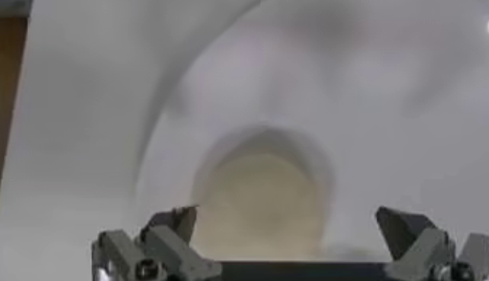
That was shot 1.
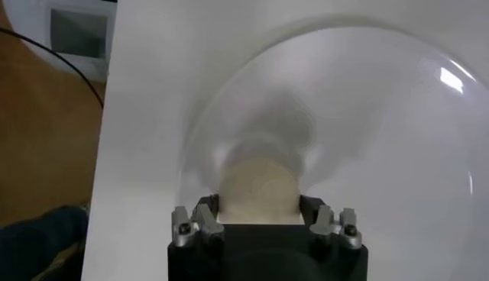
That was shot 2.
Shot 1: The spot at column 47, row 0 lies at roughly 30.3 cm from the camera.
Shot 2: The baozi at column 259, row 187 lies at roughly 23.0 cm from the camera.
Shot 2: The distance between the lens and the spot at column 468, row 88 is 22.7 cm.
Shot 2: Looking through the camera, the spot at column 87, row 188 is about 102.5 cm away.
